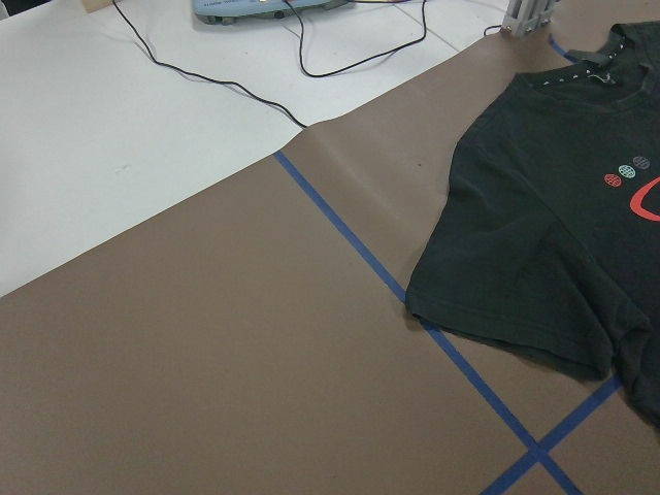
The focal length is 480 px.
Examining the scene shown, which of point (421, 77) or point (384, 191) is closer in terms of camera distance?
point (384, 191)

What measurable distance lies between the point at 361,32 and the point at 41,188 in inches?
22.70

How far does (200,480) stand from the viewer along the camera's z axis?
384 mm

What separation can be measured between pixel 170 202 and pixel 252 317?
11.10 inches

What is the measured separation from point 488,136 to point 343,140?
0.167 metres

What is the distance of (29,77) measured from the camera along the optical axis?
81.3 cm

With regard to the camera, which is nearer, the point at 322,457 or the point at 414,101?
the point at 322,457

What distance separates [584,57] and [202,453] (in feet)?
2.132

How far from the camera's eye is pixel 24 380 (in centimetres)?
43.2

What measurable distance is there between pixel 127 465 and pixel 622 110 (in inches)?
25.44

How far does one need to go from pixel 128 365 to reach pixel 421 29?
2.390 ft

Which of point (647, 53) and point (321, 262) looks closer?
point (321, 262)

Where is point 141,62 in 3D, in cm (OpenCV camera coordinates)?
(-32.5, -32.4, 82.6)

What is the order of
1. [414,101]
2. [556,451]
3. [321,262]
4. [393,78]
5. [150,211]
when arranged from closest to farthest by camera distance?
[556,451], [321,262], [414,101], [150,211], [393,78]

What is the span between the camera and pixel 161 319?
459mm

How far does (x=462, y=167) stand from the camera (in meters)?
0.531

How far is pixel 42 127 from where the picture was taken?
2.455 ft

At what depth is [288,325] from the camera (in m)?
0.450

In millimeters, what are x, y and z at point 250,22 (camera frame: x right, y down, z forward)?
(-146, -416, 873)

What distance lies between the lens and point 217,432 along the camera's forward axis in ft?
1.320

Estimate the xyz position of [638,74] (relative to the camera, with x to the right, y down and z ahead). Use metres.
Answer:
(0.392, -0.223, 0.606)

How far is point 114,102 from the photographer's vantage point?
0.774 m

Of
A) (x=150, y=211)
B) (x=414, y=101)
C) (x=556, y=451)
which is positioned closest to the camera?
(x=556, y=451)
